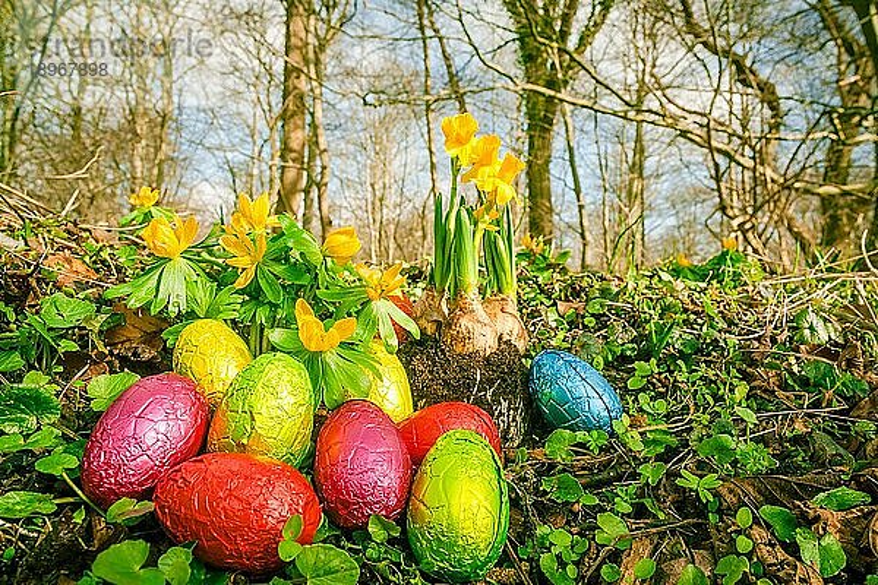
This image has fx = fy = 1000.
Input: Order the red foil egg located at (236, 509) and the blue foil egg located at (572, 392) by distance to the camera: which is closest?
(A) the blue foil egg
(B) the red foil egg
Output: (B)
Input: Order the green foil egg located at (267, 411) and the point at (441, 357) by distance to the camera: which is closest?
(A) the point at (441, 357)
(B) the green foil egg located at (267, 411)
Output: (B)
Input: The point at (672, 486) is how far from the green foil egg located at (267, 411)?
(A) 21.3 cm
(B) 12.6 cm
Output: (B)
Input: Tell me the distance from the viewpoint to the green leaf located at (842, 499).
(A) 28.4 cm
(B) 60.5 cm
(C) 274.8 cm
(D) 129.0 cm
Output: (A)
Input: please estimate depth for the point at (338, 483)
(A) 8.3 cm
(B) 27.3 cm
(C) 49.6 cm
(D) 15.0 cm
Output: (B)
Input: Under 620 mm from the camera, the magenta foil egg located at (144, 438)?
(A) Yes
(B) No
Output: (A)
